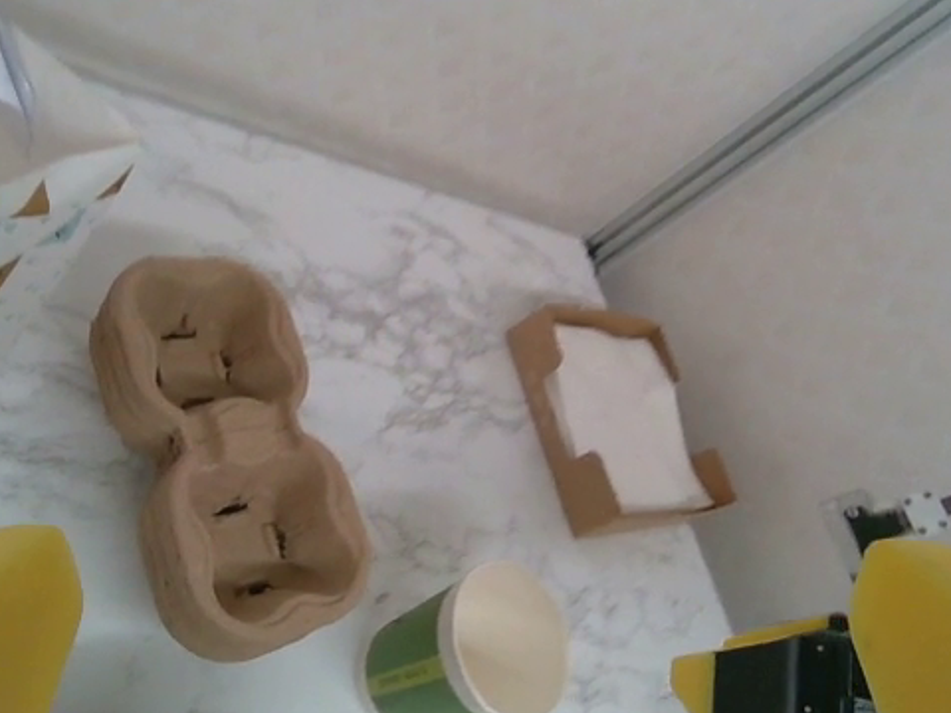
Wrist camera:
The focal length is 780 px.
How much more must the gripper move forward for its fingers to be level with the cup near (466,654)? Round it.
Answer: 21cm
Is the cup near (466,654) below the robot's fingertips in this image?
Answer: yes
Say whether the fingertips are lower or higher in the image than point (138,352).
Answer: lower
